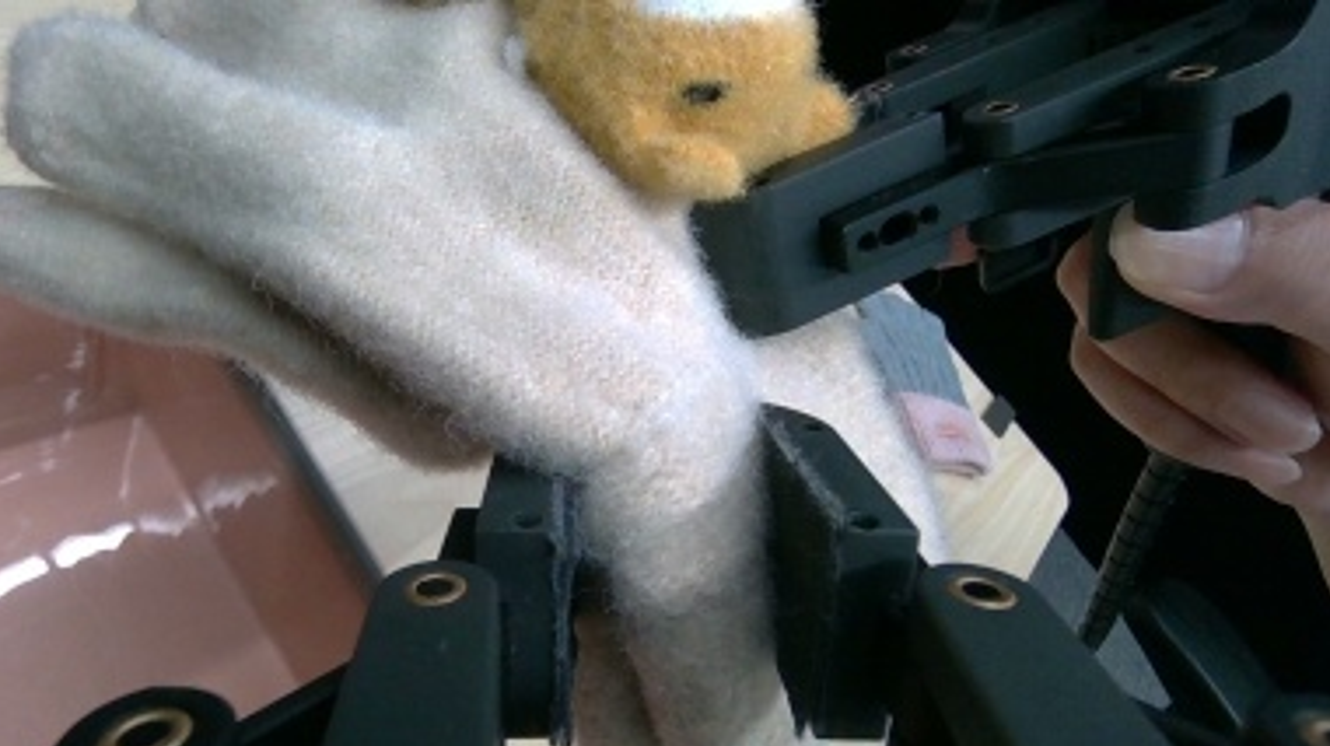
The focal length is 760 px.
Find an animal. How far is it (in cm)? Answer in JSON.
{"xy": [677, 82], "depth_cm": 10.3}
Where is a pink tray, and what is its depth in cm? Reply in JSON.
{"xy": [47, 509], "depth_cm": 24.7}
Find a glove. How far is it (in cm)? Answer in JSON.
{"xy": [519, 330], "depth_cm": 10.0}
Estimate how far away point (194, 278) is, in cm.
10.0
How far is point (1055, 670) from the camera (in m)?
0.054
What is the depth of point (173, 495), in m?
0.268
